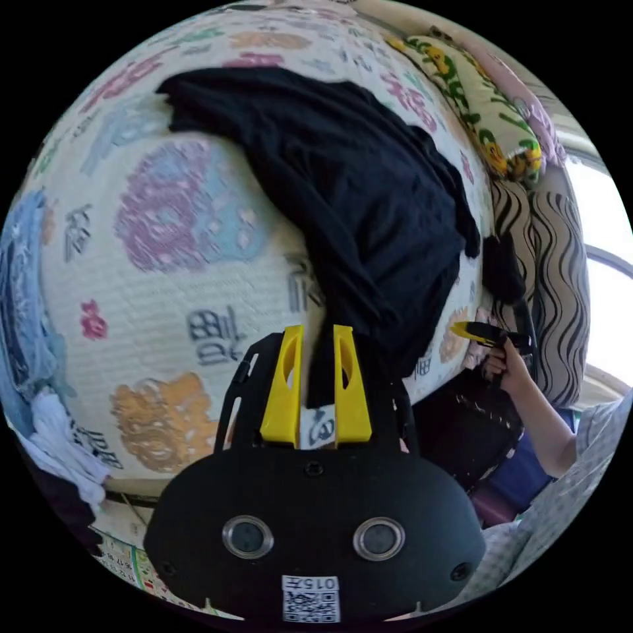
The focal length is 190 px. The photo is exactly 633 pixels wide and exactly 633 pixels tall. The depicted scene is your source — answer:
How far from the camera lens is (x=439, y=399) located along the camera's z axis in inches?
27.66

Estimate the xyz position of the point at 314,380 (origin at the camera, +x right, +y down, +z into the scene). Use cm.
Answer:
(-0.6, 8.6, 26.7)

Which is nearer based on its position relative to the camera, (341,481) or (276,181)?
(341,481)

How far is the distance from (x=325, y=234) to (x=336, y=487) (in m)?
0.217

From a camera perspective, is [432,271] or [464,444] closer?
[432,271]

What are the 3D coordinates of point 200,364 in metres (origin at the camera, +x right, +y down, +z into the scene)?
(-0.147, 0.052, 0.197)

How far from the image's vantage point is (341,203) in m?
0.214

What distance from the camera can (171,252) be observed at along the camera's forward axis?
15.3cm

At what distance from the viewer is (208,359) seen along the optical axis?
0.200 m

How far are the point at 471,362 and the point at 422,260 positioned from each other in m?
0.567

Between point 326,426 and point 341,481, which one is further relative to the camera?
point 326,426

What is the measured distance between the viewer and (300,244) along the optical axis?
21.4cm

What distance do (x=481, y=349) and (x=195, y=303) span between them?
2.921 feet

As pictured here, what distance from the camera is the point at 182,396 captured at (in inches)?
7.62

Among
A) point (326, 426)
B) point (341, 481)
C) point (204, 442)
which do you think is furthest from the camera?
point (326, 426)

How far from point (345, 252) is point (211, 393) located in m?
0.249

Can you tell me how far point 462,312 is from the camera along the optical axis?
47.7 centimetres

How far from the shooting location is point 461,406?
24.60 inches

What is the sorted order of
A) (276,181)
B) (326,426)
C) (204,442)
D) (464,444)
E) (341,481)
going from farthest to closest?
(464,444) > (326,426) > (204,442) > (276,181) > (341,481)

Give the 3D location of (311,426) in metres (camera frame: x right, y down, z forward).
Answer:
(-0.013, 0.178, 0.289)

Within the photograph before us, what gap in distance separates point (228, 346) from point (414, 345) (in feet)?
1.104

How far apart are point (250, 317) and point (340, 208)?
180 millimetres

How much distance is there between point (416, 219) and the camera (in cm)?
27.6
